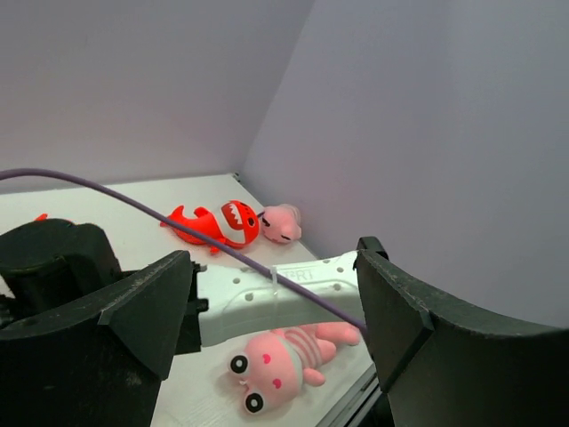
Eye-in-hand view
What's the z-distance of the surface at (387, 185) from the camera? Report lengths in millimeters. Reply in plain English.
The distance from the camera to the surface at (387, 185) is 869 mm.

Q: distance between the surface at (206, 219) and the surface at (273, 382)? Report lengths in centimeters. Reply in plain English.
Taking depth into account, the surface at (206, 219) and the surface at (273, 382) are 39.5 cm apart.

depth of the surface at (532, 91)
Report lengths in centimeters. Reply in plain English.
The camera sees the surface at (532, 91) at a depth of 65.0 cm.

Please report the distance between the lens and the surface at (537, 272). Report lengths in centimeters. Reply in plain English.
Along the camera's viewing axis, the surface at (537, 272) is 69.9 cm out.

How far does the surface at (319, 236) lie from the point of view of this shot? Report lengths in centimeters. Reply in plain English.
The distance between the lens and the surface at (319, 236) is 102.5 cm.

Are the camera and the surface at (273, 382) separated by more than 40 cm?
Yes

